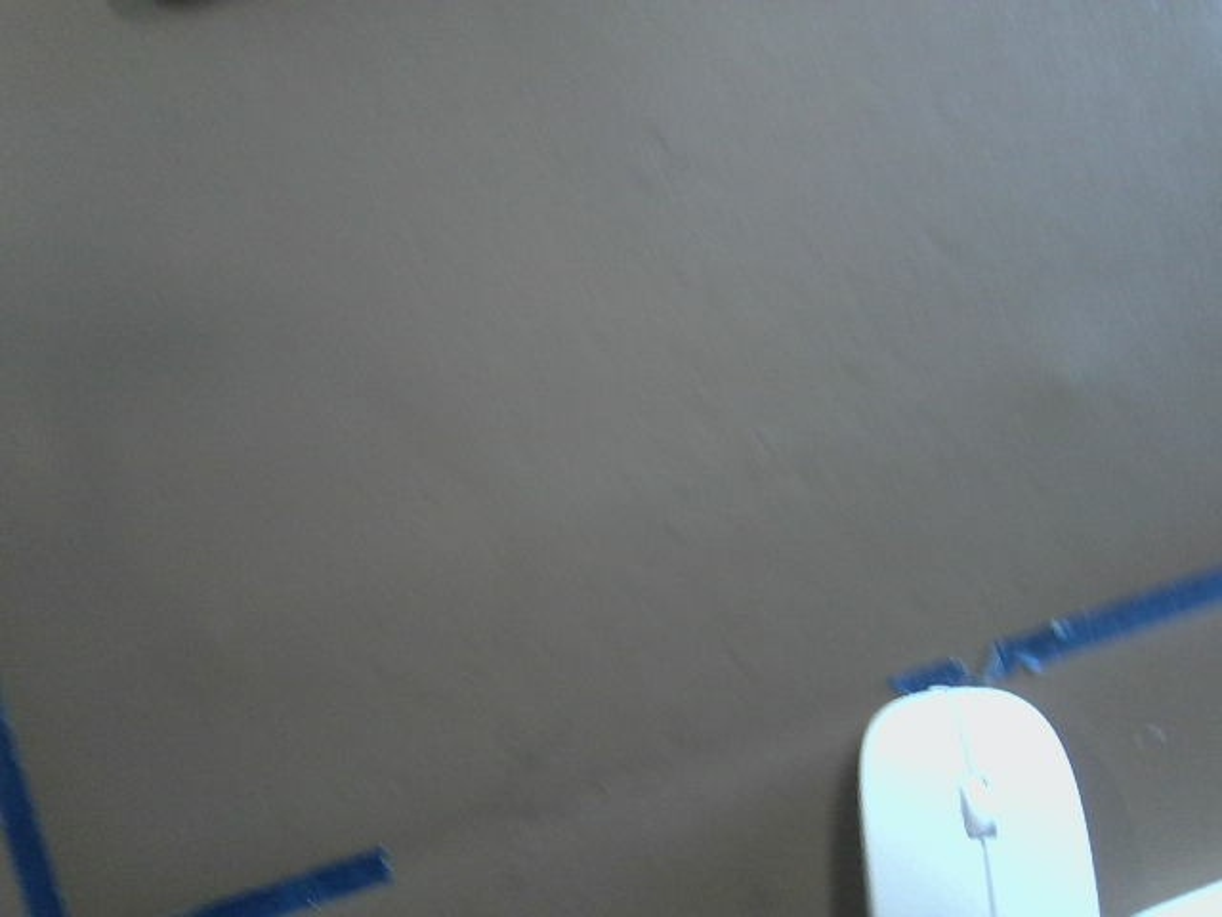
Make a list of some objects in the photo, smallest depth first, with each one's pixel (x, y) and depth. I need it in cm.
- white computer mouse: [970, 803], 22.1 cm
- blue tape strip: [31, 862], 23.9 cm
- blue tape strip: [1163, 604], 24.7 cm

